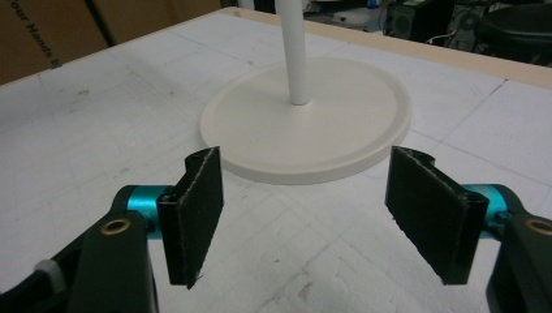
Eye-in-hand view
The spot at (x=503, y=108): more than 600 mm from the lens or not? Answer yes or no.

no

Please report how much more distance separates the camera from the spot at (x=44, y=168) than from the spot at (x=488, y=244).

124 mm

How far away does the spot at (x=441, y=31) sit from the point where this was shot?

1549 mm

What distance is the spot at (x=478, y=196) from the camera at?

68 mm

